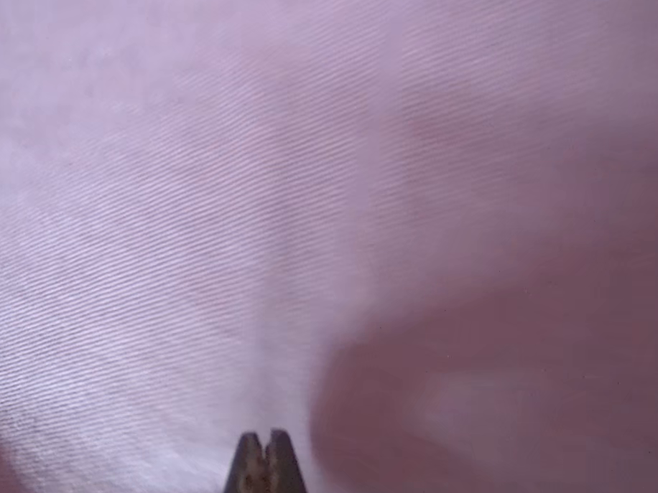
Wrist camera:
<question>What's the distance to the spot at pixel <343, 412> from the camera position?</question>
<answer>Around 0.118 m.</answer>
<question>So how far away from us is the spot at pixel <538, 487> in this picture?</question>
<answer>Its depth is about 0.110 m.</answer>
<question>distance camera the spot at pixel <524, 150></question>
<answer>Its depth is about 0.109 m.</answer>
<question>depth of the spot at pixel <554, 208></question>
<answer>It's about 0.108 m away.</answer>
<question>how far away is the spot at pixel <60, 290> from the camera in this shot</question>
<answer>Roughly 0.127 m from the viewpoint.</answer>
<question>From this vantage point, how far off is the spot at pixel <21, 373>?</question>
<answer>Roughly 0.129 m from the viewpoint.</answer>
<question>How far away from the viewer does the spot at pixel <238, 151> sit?</question>
<answer>It's 0.119 m away.</answer>
